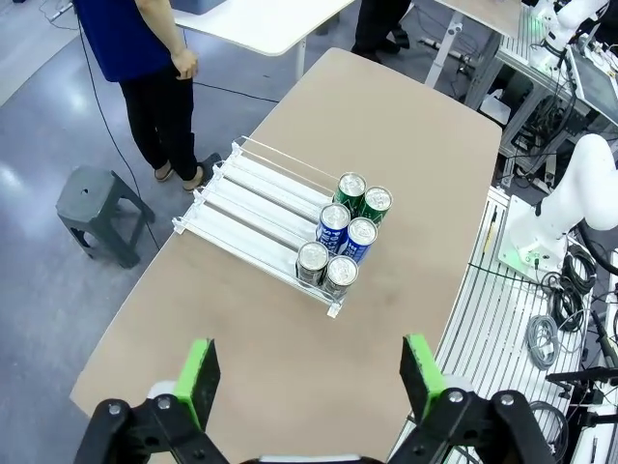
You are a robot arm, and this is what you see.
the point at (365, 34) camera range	204.0 centimetres
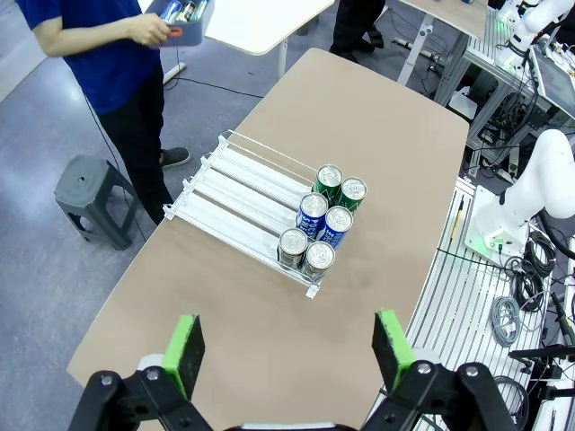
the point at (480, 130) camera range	174.8 centimetres
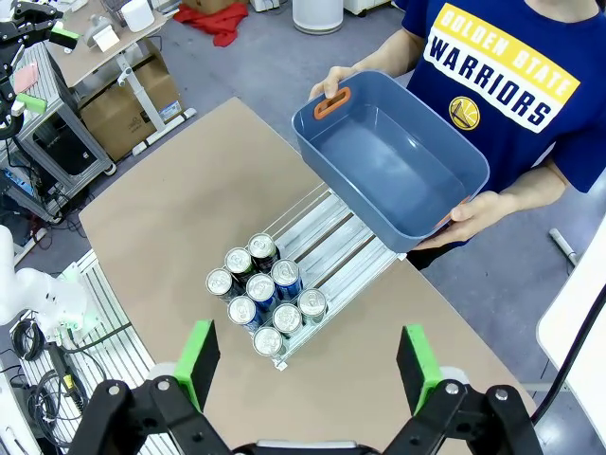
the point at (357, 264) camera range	75.6 centimetres
